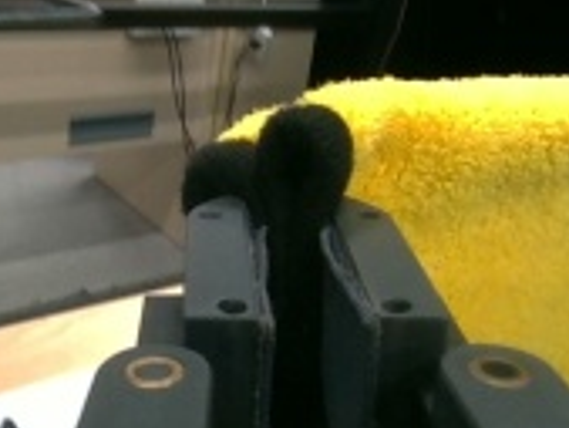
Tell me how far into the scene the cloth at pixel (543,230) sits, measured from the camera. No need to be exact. about 162 millimetres
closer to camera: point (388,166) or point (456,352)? point (456,352)
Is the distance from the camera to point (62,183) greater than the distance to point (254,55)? yes
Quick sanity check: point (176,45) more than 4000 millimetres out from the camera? no
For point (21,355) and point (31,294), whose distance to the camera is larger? point (31,294)
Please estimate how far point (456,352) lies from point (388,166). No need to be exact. about 60 millimetres
